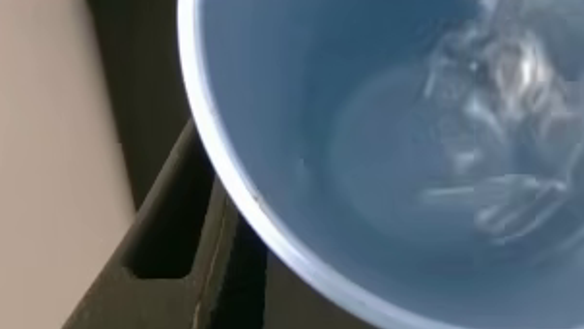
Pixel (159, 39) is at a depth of 36.5 cm.
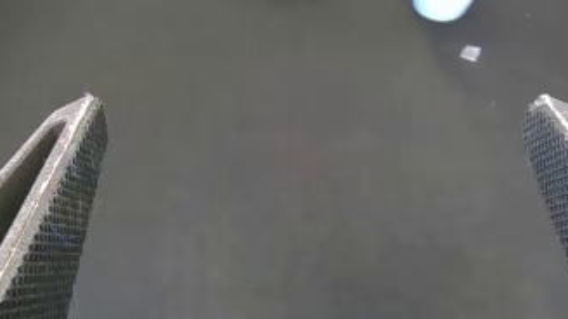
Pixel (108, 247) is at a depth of 40.0 cm.
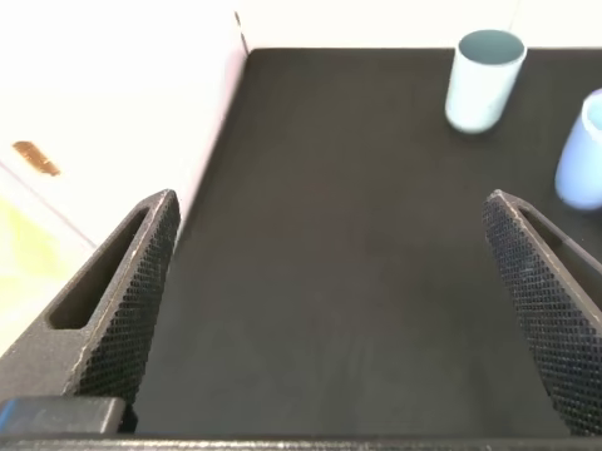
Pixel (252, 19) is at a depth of 63.8 cm.
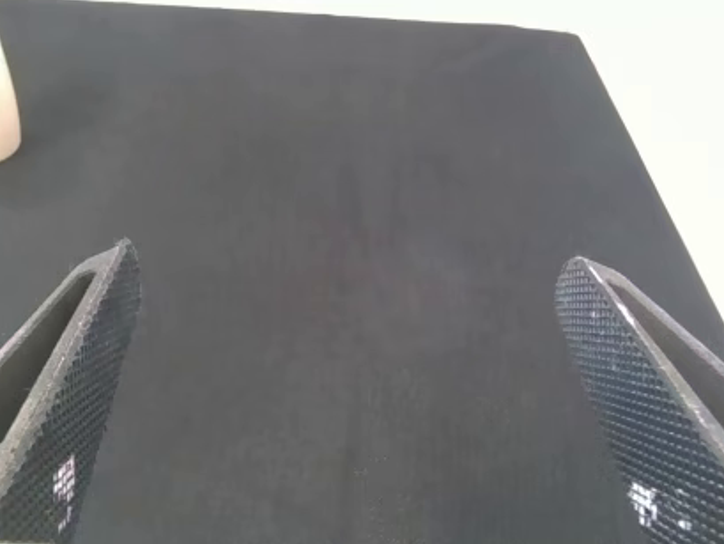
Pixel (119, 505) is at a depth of 26.9 cm.
